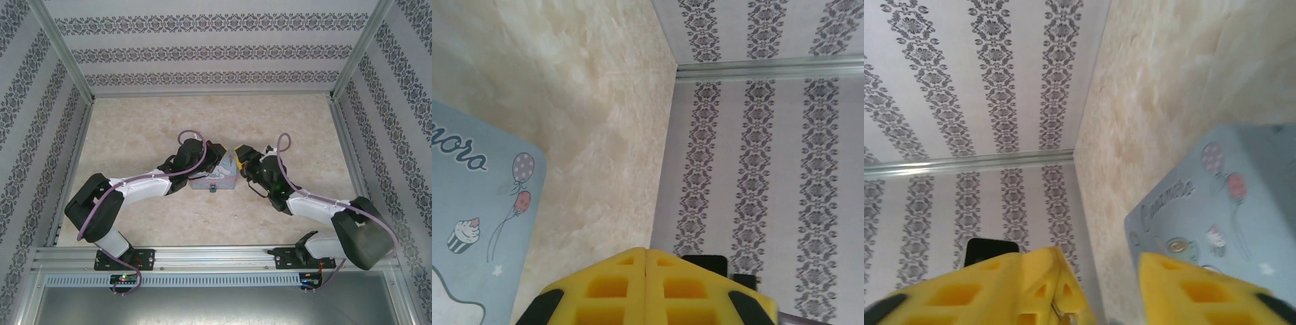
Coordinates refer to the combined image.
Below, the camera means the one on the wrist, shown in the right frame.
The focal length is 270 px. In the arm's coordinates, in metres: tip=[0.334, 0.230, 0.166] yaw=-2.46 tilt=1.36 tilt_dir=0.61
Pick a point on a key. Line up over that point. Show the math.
Key: at (1060, 312)
Where the gripper would land: (1271, 233)
Offset right in the image ~ -0.013 m
Offset up in the image ~ -0.038 m
Image right, in the arm's axes = (cos(yaw), sin(yaw)) = (cos(-2.46), sin(-2.46)) = (-0.777, -0.630)
Image up, in the arm's axes = (-sin(yaw), cos(yaw)) = (0.630, -0.777)
Move = offset right * image right + offset up * image up = -0.013 * (-0.777, -0.630) + (-0.038) * (0.630, -0.777) = (-0.014, 0.038) m
New position = tip + move = (0.334, 0.230) + (-0.014, 0.038) = (0.320, 0.268) m
Distance to move = sqrt((-0.014)**2 + 0.038**2) = 0.040 m
Lined up before the move (within 0.02 m)? 0.040 >= 0.02, so no
